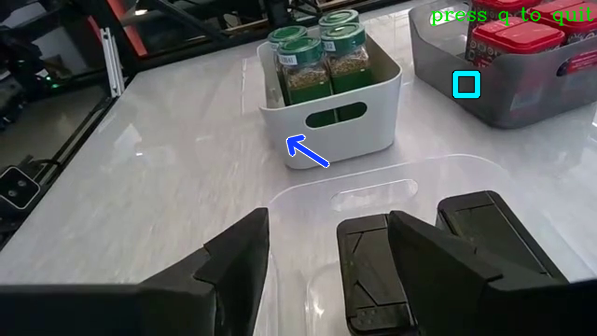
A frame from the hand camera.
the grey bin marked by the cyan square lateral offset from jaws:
0.171 metres to the right.
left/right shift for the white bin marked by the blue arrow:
0.021 metres to the left.
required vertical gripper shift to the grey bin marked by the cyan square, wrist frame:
0.027 metres up.
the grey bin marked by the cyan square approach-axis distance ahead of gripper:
0.244 metres.
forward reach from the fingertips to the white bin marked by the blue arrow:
0.197 metres.
